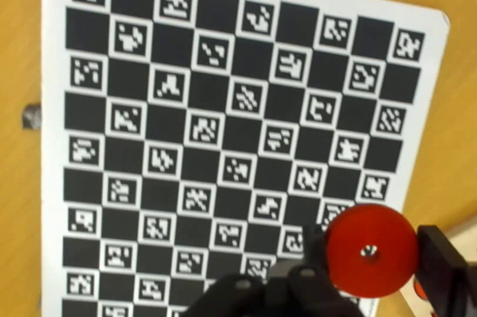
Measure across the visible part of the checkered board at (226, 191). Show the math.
True size ≈ 20.1 cm
Endpoints: (42, 191), (406, 191)
Apparent size = 406 - 42 = 364 px
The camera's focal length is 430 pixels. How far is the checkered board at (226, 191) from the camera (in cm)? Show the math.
Distance from the camera = focal length × true size / apparent size = 430 × 20.1 / 364 = 23.7 cm
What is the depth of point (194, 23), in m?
0.212
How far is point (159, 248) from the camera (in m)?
0.247
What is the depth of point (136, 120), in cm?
22.4
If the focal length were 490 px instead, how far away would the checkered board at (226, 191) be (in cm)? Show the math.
Distance from the camera = focal length × true size / apparent size = 490 × 20.1 / 364 = 27.1 cm
